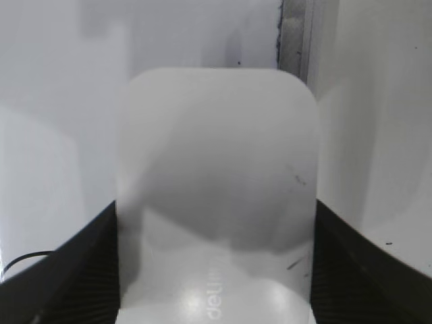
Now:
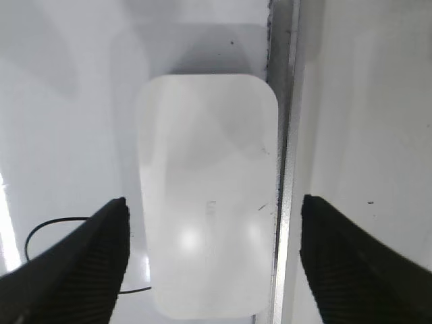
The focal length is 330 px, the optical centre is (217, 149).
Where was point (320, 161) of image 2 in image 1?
[332, 194]
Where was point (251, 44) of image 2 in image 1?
[258, 66]
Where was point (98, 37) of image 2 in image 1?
[99, 56]
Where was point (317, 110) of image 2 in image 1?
[328, 138]
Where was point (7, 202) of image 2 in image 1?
out of view
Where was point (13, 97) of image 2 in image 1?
[4, 116]
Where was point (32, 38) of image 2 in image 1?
[29, 55]
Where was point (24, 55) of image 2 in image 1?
[20, 72]
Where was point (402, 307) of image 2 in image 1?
on the gripper
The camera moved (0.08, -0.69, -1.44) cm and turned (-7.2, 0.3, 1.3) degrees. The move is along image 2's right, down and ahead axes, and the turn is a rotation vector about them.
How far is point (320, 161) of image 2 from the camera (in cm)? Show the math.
Match in image 1: (332, 194)
Lens distortion: small
With the camera's turn undone = (332, 194) rotated by (7.2, -0.3, -1.3) degrees = (330, 150)
Parallax in y = 150 - 161 = -11 px
Pixels from centre = 150 - 149 = 1 px
Depth = (focal length · move down - pixels from centre · move ahead) / parallax = (330 · (-0.69) - 1 · (-1.44)) / (-11) = (-227.7 - (-1.44)) / (-11) = -226.26 / (-11) = 20.6 cm
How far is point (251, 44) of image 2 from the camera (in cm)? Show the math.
Match in image 1: (258, 66)
Lens distortion: small
With the camera's turn undone = (258, 66) rotated by (7.2, -0.3, -1.3) degrees = (255, 19)
Parallax in y = 19 - 44 = -25 px
Pixels from centre = 19 - 149 = -130 px
Depth = (focal length · move down - pixels from centre · move ahead) / parallax = (330 · (-0.69) - (-130) · (-1.44)) / (-25) = (-227.7 - 187.2) / (-25) = -414.9 / (-25) = 16.6 cm
